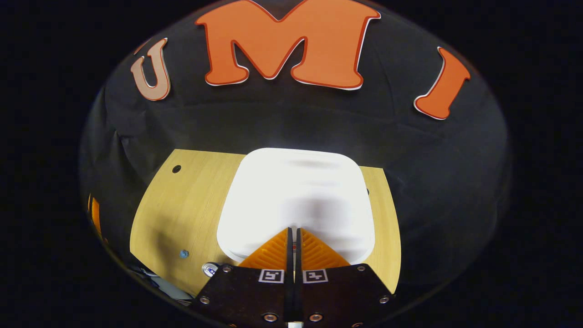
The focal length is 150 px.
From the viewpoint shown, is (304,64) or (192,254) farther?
(192,254)

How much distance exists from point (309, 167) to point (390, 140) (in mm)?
352

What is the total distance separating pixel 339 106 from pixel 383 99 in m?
0.123

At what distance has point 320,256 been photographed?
0.300 feet

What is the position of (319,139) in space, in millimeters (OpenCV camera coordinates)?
(87, -106, 461)

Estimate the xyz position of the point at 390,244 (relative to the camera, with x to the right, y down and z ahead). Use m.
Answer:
(0.340, 0.302, 0.357)

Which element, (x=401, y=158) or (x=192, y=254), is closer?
(x=192, y=254)

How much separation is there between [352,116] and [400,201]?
610 millimetres

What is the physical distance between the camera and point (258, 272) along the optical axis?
64mm

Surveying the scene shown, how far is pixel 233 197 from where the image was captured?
193 millimetres

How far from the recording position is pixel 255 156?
9.70 inches

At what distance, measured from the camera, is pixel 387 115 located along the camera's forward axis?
0.320 meters

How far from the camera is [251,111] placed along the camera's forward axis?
0.374m

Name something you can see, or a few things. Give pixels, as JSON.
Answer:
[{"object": "bin lid", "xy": [296, 200]}, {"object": "small blue scrap", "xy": [183, 253]}]

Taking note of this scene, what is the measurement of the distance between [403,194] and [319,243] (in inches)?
28.51

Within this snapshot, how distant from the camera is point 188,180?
515 millimetres

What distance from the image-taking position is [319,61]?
22.2cm

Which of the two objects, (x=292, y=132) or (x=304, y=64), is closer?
(x=304, y=64)
